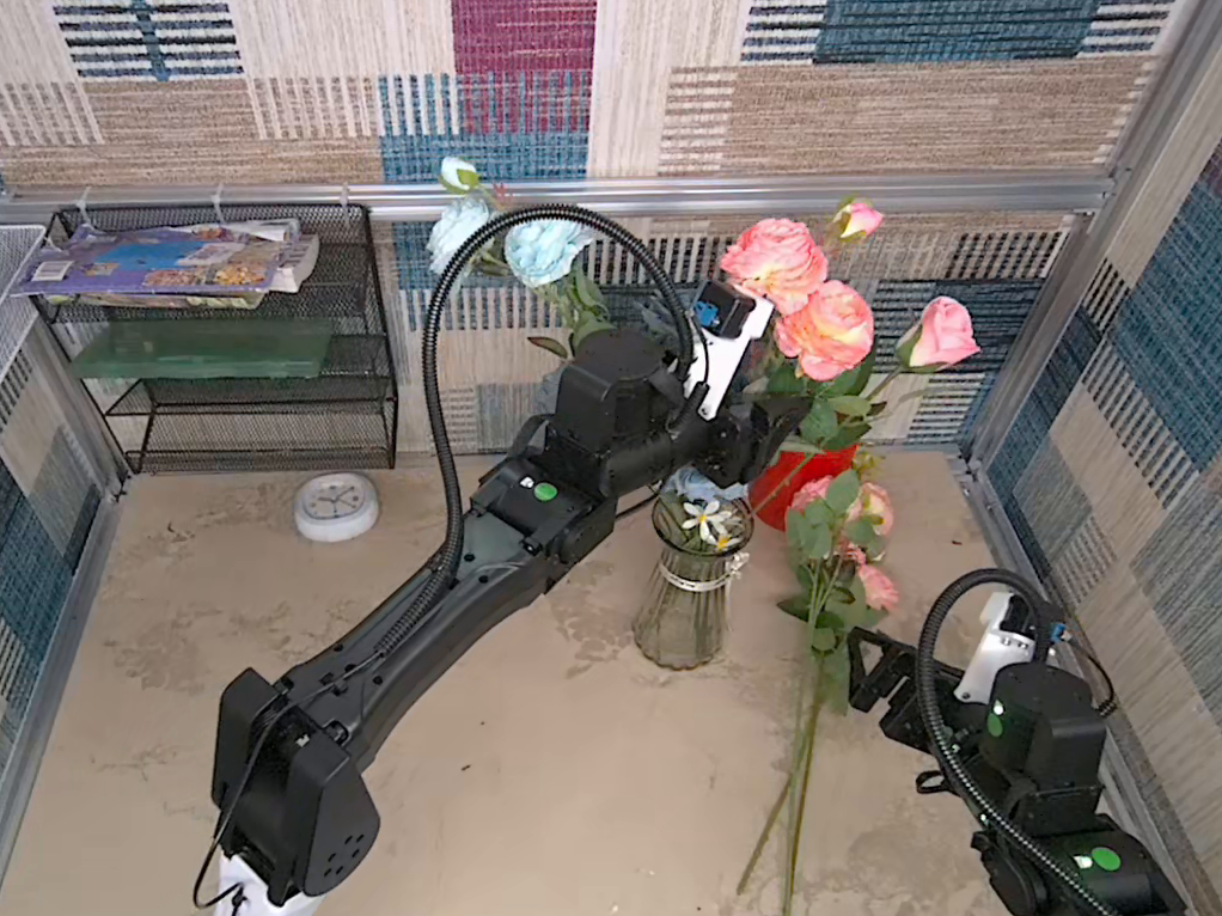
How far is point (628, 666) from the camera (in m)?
1.028
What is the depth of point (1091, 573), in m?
1.048
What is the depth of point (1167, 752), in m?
0.935
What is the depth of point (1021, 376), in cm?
115.1
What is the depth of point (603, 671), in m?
1.026
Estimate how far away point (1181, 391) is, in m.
0.898
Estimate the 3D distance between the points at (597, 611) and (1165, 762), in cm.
60.8
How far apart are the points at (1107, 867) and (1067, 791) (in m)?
0.049
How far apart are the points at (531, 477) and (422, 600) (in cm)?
12.7
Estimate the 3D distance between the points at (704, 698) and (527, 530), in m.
0.489
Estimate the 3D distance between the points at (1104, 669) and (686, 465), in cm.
67.1
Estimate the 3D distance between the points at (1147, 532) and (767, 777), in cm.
47.8
